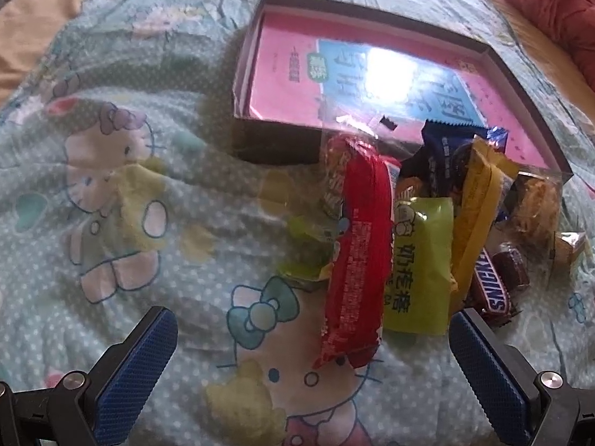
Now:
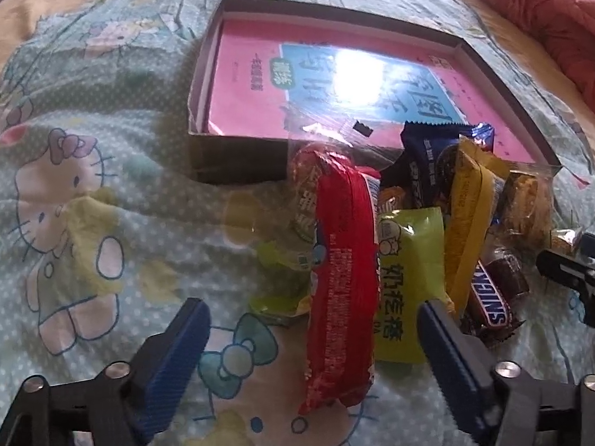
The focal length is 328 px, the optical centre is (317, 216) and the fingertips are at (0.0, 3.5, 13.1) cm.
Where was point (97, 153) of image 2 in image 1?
[147, 127]
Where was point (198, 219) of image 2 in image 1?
[237, 191]
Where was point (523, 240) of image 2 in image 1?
[528, 237]
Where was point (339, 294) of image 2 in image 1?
[357, 260]
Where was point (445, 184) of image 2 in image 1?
[458, 178]
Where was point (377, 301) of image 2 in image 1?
[389, 273]
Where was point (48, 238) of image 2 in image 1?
[95, 200]
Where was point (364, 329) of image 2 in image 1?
[376, 296]
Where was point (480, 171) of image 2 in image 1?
[490, 169]
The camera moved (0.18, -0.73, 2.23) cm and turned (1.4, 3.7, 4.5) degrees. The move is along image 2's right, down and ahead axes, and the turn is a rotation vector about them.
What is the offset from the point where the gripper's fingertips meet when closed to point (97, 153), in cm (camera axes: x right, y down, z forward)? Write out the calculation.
Match in image 1: (147, 127)
Lens distortion: too large to triangulate
Estimated depth ≈ 15.1 cm
Right of the camera ≈ -12.3 cm
Down from the camera ≈ -3.5 cm
Offset = (right, down, depth) − fingertips = (-12.3, -3.5, 15.1) − (0.0, 3.5, 13.1) = (-12.3, -7.0, 2.0) cm
If I closed now, would that point be between the fingertips? no
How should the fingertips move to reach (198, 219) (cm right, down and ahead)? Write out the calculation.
Match in image 1: (237, 191)
Lens distortion: too large to triangulate
Estimated depth ≈ 15.9 cm
Right of the camera ≈ -6.0 cm
Down from the camera ≈ 0.1 cm
Offset = (right, down, depth) − fingertips = (-6.0, 0.1, 15.9) − (0.0, 3.5, 13.1) = (-6.0, -3.4, 2.8) cm
If I closed now, would that point be between the fingertips? no
